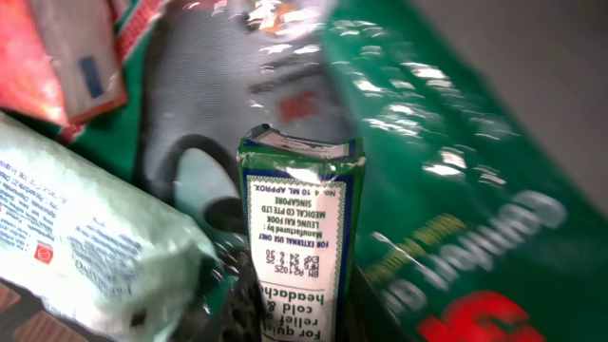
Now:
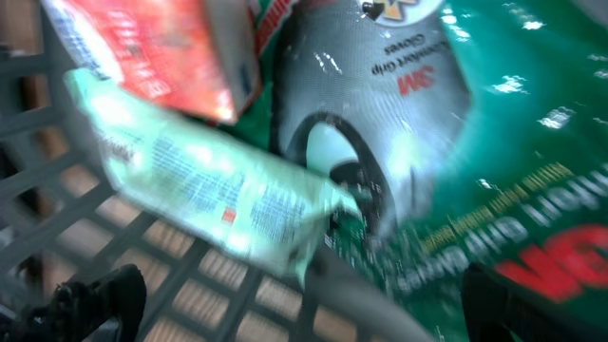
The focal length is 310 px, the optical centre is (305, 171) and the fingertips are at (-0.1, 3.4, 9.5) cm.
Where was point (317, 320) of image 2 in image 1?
out of view
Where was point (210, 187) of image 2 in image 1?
[17, 209]
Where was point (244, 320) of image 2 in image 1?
out of view
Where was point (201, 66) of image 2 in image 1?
[15, 41]
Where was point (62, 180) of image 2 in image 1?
out of view
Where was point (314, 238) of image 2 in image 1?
[177, 299]
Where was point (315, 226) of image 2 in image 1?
[167, 278]
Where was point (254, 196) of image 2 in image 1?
[75, 225]
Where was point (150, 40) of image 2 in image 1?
out of view
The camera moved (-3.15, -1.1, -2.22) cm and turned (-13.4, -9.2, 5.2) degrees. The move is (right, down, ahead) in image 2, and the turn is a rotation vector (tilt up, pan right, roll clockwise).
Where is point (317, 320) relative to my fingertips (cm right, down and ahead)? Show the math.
In image 1: out of view, so can't triangulate
Depth ≈ 17.1 cm
Right of the camera = (x − centre x) × depth / focal length = (317 − 305) × 17.1 / 310 = 0.7 cm
Down from the camera = (y − centre y) × depth / focal length = (320 − 171) × 17.1 / 310 = 8.2 cm
Offset = (right, down, depth) − fingertips = (0.7, 8.2, 17.1) − (-0.1, 3.4, 9.5) = (0.8, 4.8, 7.6) cm
Would the fingertips close on that exact spot? no
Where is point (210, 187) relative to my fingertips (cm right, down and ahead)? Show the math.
In image 1: (17, 209)
Lens distortion: small
With the camera's turn undone = (17, 209) rotated by (13.4, 9.2, -5.2) degrees = (101, 157)
Parallax in x = 101 − 210 = -109 px
Pixels from centre = 101 − 305 = -204 px
Depth = (focal length × move right − pixels from centre × move ahead) / parallax = (310 × (-3.15) − (-204) × (-2.22)) / (-109) = (-976.5 − 452.88) / (-109) = -1429.38 / (-109) = 13.1 cm
Right of the camera = (x − centre x) × depth / focal length = (210 − 305) × 13.1 / 310 = -4.0 cm
Down from the camera = (y − centre y) × depth / focal length = (187 − 171) × 13.1 / 310 = 0.7 cm
Offset = (right, down, depth) − fingertips = (-4.0, 0.7, 13.1) − (-0.1, 3.4, 9.5) = (-3.9, -2.7, 3.6) cm
Would the fingertips close on that exact spot? no
